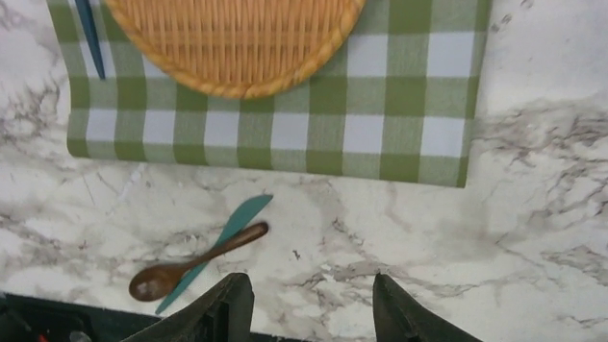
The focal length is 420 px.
**Question:** If the robot picked up the brown wooden spoon at column 154, row 281, which way would it have to carry it in the image to reach the cloth at column 372, row 121, down or up?
a: down
b: up
**Answer:** b

**Question:** Compared to the teal knife at column 256, row 203, is the cloth at column 372, row 121 more to the left or to the right in this photo?
a: left
b: right
**Answer:** b

**Question:** Which side of the brown wooden spoon at column 154, row 281 are the jaws on in the picture, left or right?
a: right
b: left
**Answer:** a

**Question:** Which way, up or down in the image, would the cloth at column 372, row 121 have to slide to end up at the teal knife at column 256, row 203?
a: down
b: up
**Answer:** a

